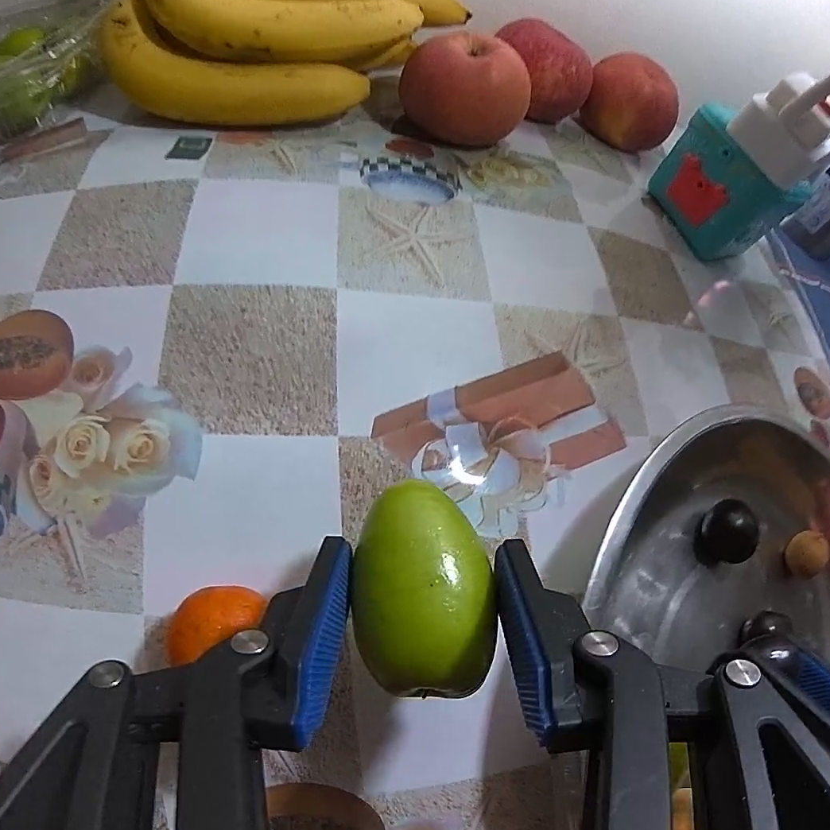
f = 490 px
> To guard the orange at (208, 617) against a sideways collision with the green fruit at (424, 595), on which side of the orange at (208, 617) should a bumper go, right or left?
right
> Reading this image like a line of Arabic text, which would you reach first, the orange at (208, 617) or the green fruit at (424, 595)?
the green fruit
